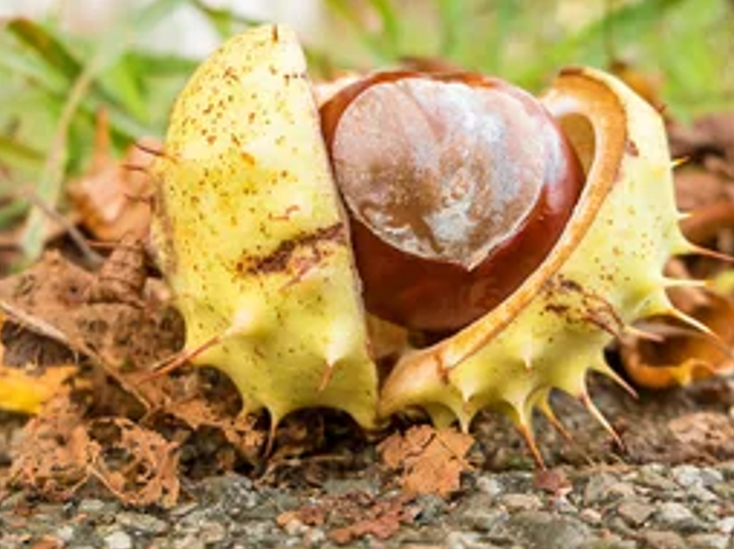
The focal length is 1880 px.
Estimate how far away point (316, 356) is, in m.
0.215
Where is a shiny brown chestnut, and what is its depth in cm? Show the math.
Position in the image: (446, 192)
Edges: (417, 73), (475, 319)
Span in pixels = sqrt((475 - 417)^2 + (319 - 73)^2) = 253 px
Real span ≈ 2.9 cm
Depth = focal length * real span / span in pixels = 1880 * 2.9 / 253 = 21.5 cm
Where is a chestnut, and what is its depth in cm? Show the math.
Position in the image: (411, 235)
Edges: (157, 218), (689, 247)
Span in pixels = sqrt((689 - 157)^2 + (247 - 218)^2) = 533 px
Real span ≈ 6.2 cm
Depth = focal length * real span / span in pixels = 1880 * 6.2 / 533 = 21.9 cm
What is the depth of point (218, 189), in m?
0.215
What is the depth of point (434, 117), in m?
0.219
